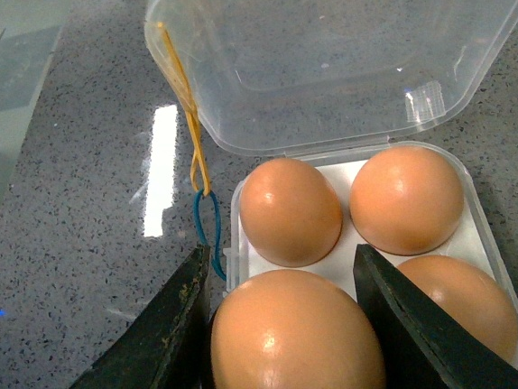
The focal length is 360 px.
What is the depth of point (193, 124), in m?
0.13
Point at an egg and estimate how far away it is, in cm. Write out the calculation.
Position in the image: (288, 330)
Edge pixels: (212, 328), (372, 328)
Span in the image = 372 − 212 = 160 px
Physical span ≈ 3.5 cm
Depth = focal length × physical span / span in the image = 360 × 3.5 / 160 = 7.9 cm
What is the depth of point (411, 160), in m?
0.13
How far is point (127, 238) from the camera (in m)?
0.21
